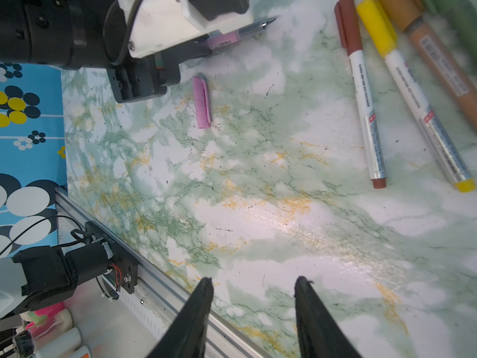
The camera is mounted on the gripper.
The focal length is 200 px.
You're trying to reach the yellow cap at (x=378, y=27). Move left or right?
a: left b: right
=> b
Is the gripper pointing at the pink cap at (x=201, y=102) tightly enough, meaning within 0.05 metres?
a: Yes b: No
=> b
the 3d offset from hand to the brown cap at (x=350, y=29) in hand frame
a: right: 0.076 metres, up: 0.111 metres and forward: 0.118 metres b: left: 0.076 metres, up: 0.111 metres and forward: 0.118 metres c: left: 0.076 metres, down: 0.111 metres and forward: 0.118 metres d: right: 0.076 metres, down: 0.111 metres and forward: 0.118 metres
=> a
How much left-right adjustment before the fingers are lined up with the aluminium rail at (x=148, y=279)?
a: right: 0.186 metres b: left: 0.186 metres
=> b
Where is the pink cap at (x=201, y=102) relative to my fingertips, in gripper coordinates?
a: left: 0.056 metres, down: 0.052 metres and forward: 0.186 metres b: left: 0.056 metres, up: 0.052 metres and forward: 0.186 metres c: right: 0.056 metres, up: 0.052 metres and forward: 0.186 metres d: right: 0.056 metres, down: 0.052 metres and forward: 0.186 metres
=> b
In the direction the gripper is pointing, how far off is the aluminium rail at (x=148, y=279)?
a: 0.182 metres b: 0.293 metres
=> a
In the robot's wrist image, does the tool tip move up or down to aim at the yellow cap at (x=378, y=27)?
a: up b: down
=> a
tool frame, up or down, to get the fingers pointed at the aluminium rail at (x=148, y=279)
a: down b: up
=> a
